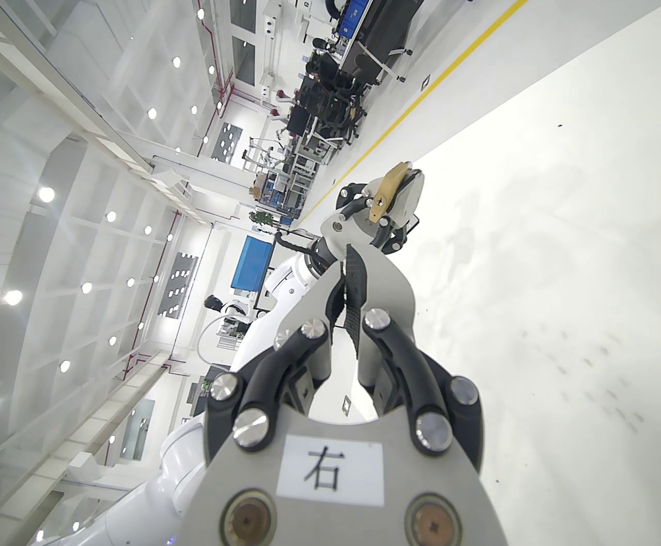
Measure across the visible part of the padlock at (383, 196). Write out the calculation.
True size ≈ 5.5 cm
Opposite edges: (370, 220), (403, 162)
Apparent size = √((403 - 370)² + (220 - 162)²) = 67 px
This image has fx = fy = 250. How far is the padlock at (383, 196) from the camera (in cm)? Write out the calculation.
Depth = focal length · true size / apparent size = 250 · 5.5 / 67 = 20.5 cm
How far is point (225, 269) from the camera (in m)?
5.890
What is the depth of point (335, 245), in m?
0.282
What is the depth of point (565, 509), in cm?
18.7
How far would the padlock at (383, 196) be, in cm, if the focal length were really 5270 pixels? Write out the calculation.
Depth = focal length · true size / apparent size = 5270 · 5.5 / 67 = 432.6 cm
